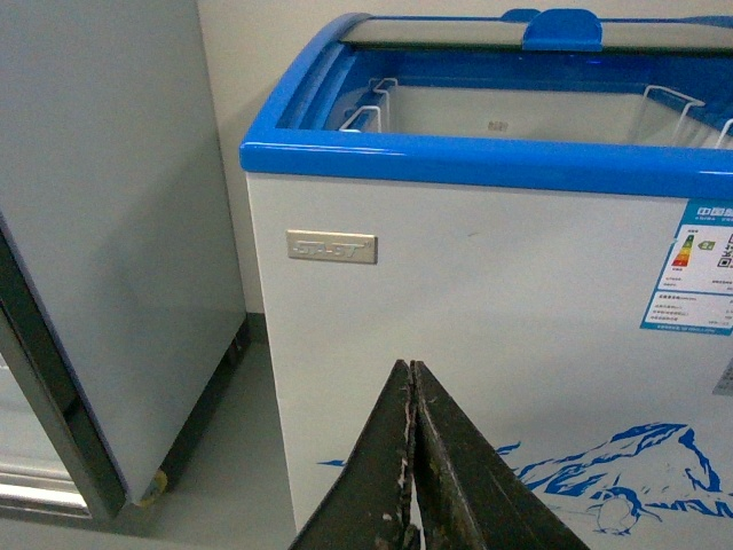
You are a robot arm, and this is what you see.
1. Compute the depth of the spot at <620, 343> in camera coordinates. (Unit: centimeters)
around 36.0 cm
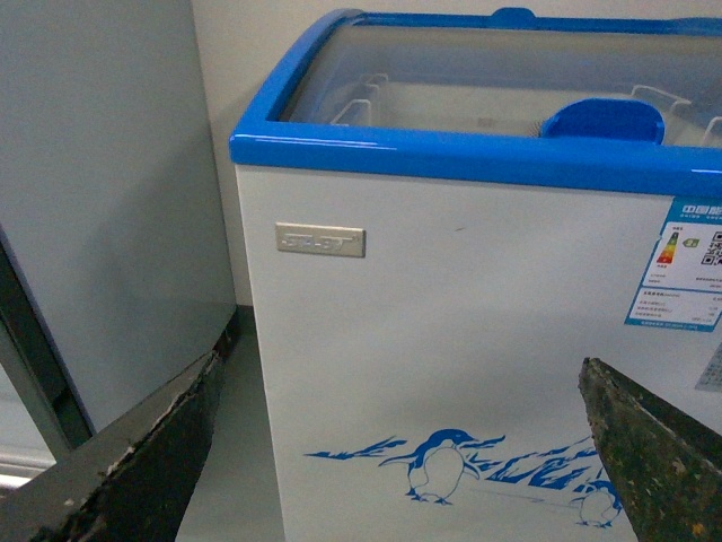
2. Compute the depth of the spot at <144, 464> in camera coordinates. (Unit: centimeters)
around 7.0 cm
